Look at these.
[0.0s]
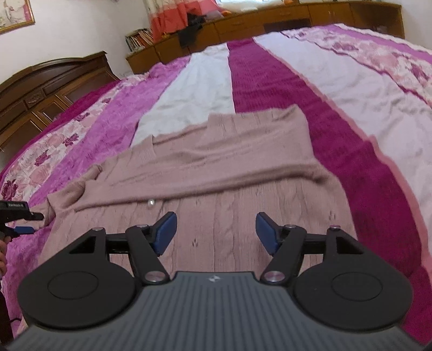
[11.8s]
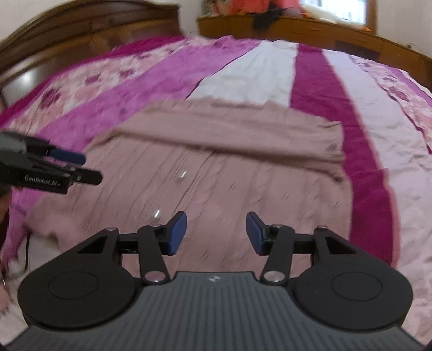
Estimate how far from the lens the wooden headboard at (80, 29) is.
831 millimetres

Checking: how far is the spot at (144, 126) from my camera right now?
386 millimetres

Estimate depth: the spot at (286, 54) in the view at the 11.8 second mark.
936 millimetres

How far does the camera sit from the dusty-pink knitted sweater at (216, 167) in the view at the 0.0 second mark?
276 millimetres

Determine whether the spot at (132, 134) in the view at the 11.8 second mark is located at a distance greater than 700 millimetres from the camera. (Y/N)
N

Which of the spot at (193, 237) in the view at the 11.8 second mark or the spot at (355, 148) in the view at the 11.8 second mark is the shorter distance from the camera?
The spot at (193, 237) in the view at the 11.8 second mark

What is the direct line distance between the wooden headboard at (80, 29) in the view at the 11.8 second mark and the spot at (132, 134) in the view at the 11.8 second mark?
1173 millimetres

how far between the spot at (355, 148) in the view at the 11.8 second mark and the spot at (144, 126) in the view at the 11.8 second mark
409 millimetres

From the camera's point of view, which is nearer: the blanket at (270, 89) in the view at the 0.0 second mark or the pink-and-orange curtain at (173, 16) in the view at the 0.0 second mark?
The blanket

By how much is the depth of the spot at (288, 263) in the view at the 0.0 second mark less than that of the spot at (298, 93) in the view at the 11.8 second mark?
450 millimetres

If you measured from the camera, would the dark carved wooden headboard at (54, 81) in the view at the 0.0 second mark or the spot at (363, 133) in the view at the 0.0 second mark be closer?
The spot at (363, 133) in the view at the 0.0 second mark

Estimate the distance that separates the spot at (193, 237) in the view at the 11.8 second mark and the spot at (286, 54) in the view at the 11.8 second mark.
1094 millimetres

